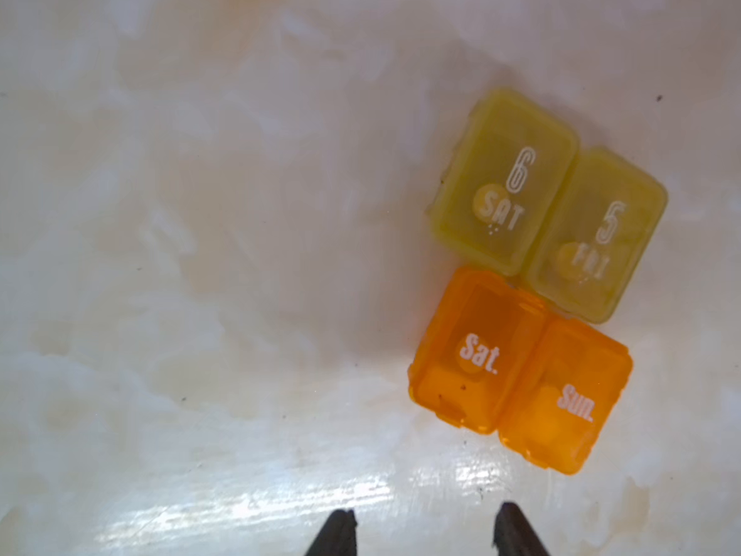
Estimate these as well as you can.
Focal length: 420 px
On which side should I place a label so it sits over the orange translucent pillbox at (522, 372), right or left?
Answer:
Right.
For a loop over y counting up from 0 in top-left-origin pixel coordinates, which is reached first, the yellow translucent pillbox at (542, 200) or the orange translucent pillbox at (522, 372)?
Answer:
The yellow translucent pillbox.
